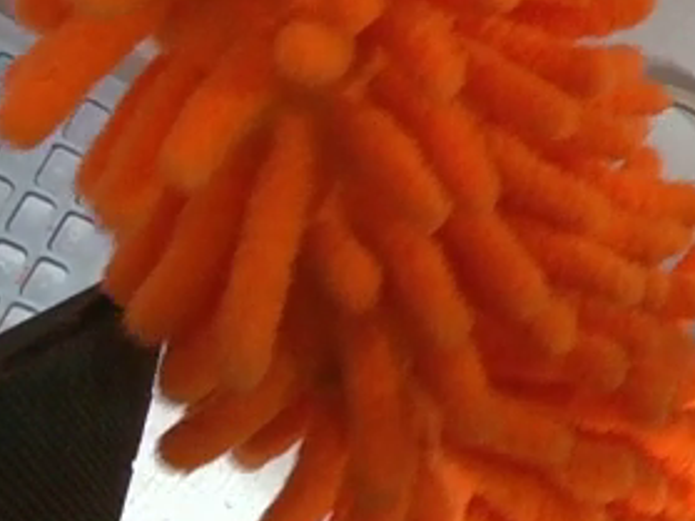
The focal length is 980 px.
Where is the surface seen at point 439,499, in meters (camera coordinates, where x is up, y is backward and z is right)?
(-0.030, -0.127, 0.012)

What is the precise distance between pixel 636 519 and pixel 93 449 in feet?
0.250

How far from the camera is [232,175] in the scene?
4.45 inches

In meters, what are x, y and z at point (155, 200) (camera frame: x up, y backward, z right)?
(0.007, -0.113, -0.021)

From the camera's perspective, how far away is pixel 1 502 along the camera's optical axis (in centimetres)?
11.0

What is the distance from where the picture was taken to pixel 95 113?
24.2 cm

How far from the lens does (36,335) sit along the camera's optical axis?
0.401 ft

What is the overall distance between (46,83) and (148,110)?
0.013m

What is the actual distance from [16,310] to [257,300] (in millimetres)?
157

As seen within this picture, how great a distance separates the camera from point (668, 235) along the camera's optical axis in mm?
136

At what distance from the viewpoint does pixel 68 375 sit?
0.411ft

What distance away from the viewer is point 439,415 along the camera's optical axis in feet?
0.408

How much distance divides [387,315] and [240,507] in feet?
0.670

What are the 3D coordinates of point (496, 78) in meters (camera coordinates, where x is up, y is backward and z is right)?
(0.022, -0.119, 0.019)

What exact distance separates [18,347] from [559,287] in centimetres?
6.5

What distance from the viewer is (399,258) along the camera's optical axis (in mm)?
117

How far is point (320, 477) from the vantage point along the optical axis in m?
0.130
